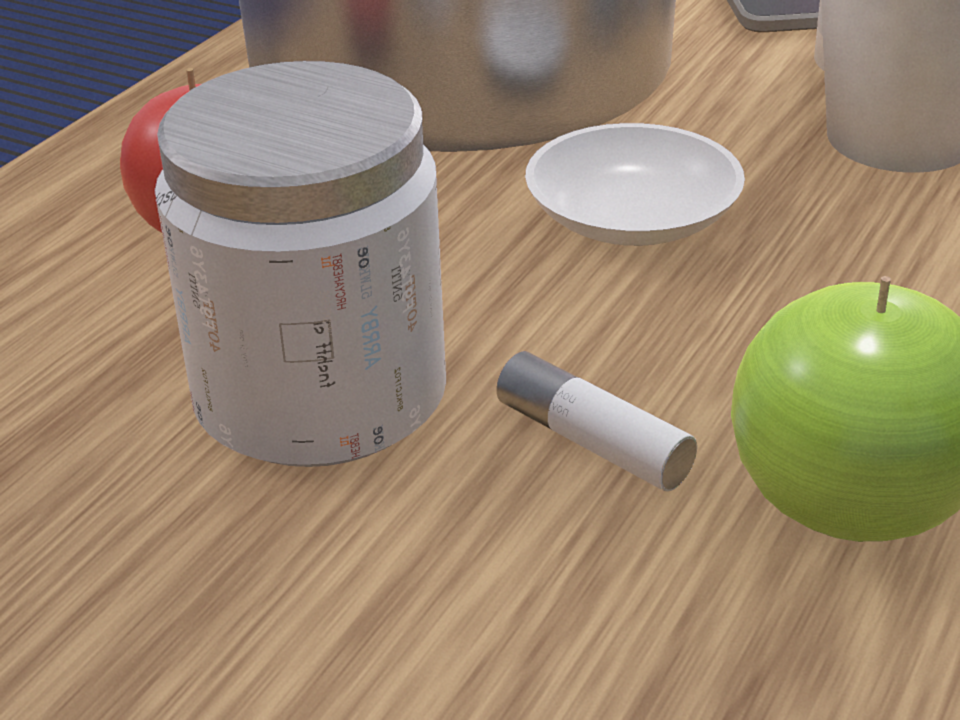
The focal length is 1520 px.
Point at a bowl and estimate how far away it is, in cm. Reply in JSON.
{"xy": [634, 182], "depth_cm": 59.1}
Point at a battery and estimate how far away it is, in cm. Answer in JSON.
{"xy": [597, 420], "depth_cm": 45.3}
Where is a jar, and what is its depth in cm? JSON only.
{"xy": [304, 260], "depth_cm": 41.3}
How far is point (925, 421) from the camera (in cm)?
38.8
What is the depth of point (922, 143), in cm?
59.0
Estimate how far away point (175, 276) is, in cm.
43.9
